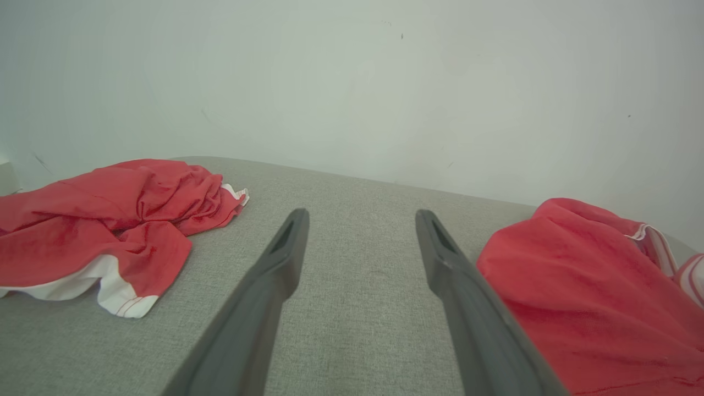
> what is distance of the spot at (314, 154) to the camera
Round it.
0.65 m
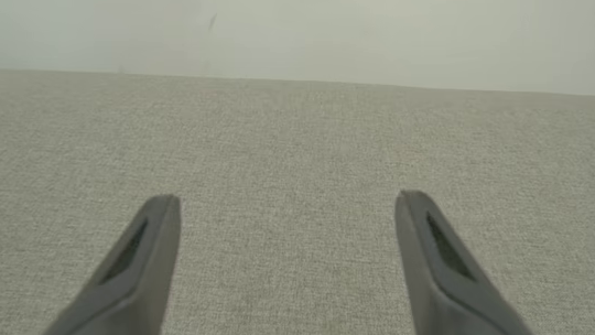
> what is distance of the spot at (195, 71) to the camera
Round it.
0.70 m
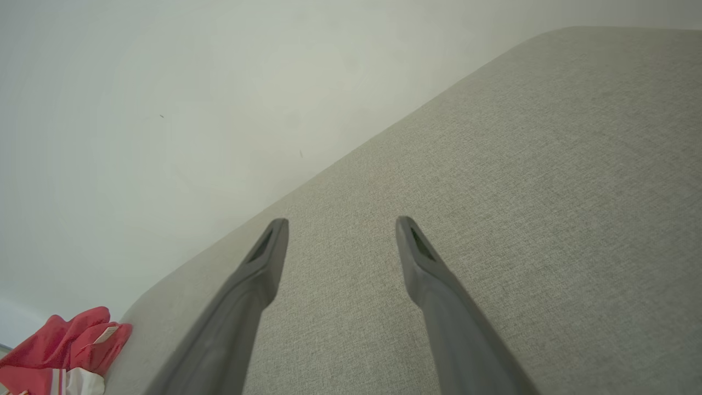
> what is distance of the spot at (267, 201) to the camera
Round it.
0.72 m
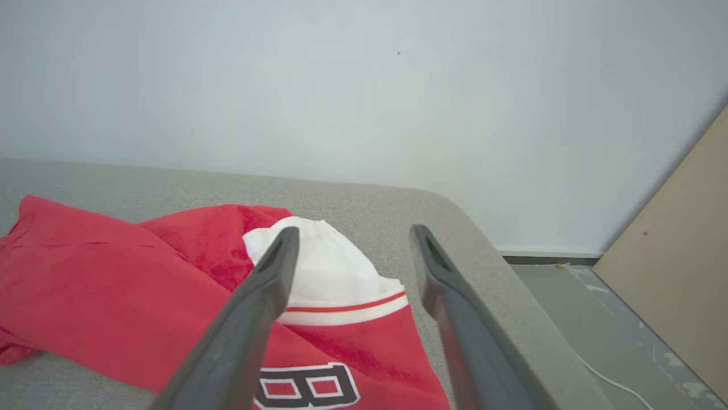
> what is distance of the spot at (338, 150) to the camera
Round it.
0.63 m
